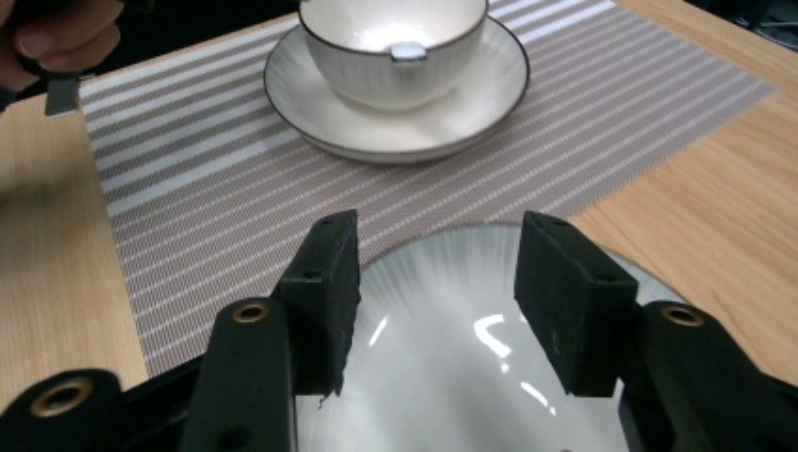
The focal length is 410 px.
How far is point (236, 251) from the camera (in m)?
0.231
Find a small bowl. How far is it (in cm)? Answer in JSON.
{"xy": [381, 31], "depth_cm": 29.7}
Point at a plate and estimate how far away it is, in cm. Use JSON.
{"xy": [364, 134], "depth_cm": 27.3}
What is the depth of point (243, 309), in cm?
7.0
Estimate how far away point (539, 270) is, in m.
0.091
